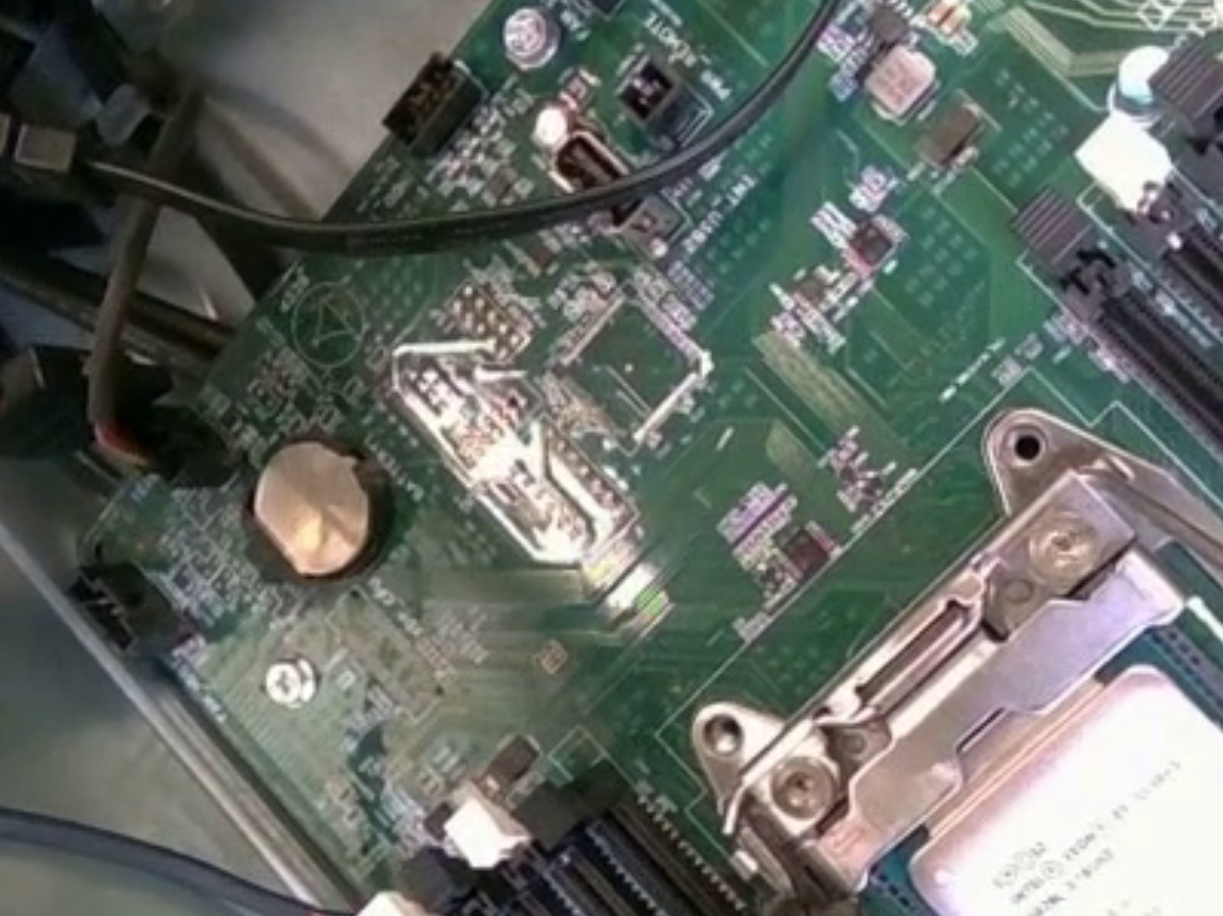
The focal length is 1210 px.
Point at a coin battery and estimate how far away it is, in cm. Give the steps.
Position in the image: (317, 510)
Opposite edges: (275, 449), (360, 562)
Apparent size = sqrt((360 - 275)^2 + (562 - 449)^2) = 141 px
Actual size ≈ 2.1 cm
Distance = focal length * actual size / apparent size = 1210 * 2.1 / 141 = 18.0 cm
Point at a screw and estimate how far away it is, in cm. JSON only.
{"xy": [795, 782], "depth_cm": 16.2}
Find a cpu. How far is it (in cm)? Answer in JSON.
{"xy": [1157, 862], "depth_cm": 14.8}
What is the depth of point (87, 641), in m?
0.189
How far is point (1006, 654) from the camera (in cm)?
15.0
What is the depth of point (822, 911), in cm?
14.6
